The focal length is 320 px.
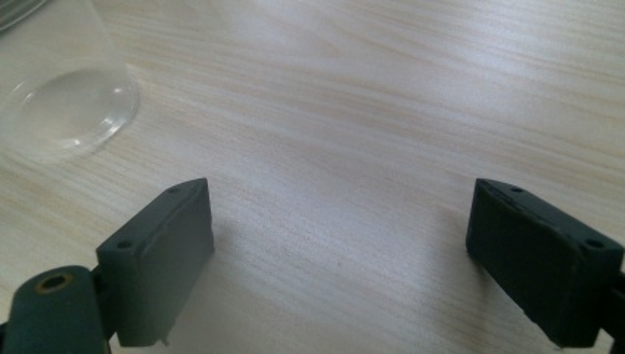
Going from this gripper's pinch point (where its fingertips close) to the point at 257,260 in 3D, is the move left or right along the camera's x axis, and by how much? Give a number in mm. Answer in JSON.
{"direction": "left", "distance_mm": 27}

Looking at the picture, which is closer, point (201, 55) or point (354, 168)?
point (354, 168)

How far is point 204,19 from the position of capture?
16.5 cm

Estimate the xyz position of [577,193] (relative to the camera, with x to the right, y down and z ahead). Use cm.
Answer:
(9.6, 0.6, 11.5)

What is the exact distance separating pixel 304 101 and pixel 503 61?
9.5cm

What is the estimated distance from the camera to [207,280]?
4.03 inches

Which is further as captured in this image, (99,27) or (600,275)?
(99,27)

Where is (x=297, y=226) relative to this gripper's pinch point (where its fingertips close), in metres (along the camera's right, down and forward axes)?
(-0.014, 0.011, -0.002)

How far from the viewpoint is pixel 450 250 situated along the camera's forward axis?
0.349ft

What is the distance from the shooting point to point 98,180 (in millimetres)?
121

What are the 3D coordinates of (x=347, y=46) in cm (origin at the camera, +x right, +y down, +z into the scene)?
(1.7, -6.2, 15.4)

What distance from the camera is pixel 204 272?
0.341ft

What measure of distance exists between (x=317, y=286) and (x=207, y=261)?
0.037 metres

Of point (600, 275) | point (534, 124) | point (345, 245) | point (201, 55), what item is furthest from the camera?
point (201, 55)

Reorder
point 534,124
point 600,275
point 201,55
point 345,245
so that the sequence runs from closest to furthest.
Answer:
point 600,275 → point 345,245 → point 534,124 → point 201,55

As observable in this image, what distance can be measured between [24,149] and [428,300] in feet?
0.531

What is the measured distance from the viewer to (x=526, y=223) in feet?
0.229

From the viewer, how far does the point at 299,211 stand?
113 millimetres

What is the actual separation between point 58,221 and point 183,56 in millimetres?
88

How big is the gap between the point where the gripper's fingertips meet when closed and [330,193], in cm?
0.5

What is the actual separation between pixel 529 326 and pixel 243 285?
0.287ft

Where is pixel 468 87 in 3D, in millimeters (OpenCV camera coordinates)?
(69, -39, 140)

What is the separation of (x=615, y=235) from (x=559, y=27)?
4.32 inches

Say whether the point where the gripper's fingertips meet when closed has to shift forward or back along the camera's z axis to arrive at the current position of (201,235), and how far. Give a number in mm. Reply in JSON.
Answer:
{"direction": "back", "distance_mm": 28}

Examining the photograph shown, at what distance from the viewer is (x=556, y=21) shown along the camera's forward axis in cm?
16.1

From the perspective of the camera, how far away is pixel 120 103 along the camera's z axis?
0.138 metres

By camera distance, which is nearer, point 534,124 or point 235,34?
point 534,124
